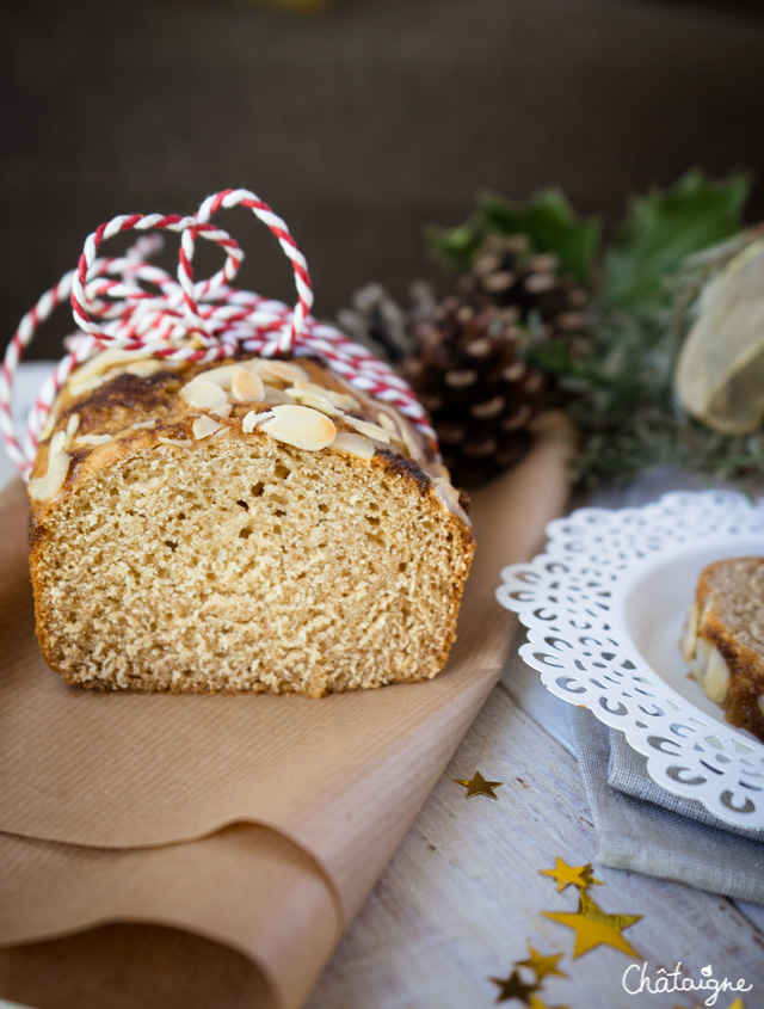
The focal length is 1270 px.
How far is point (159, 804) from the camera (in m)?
0.25
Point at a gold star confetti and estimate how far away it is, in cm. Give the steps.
Position in the image: (596, 927)
Edges: (542, 911), (641, 958)
Apparent size = sqrt((641 - 542)^2 + (958 - 911)^2) = 110 px
Real size: about 2.0 cm
Distance from the camera = focal length * real size / apparent size = 1270 * 2.0 / 110 = 23.1 cm
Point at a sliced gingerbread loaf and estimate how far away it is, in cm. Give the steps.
Position in the image: (241, 533)
Edges: (30, 497), (467, 565)
Apparent size = sqrt((467 - 30)^2 + (565 - 497)^2) = 442 px
Real size: about 9.8 cm
Distance from the camera = focal length * real size / apparent size = 1270 * 9.8 / 442 = 28.2 cm
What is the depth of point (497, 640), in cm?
29.9
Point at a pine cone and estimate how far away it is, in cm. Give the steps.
Position in the image: (472, 383)
Edges: (448, 300), (498, 469)
Apparent size = sqrt((498 - 448)^2 + (469 - 300)^2) = 176 px
Real size: about 5.2 cm
Distance from the camera = focal length * real size / apparent size = 1270 * 5.2 / 176 = 37.5 cm
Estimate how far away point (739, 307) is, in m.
0.37
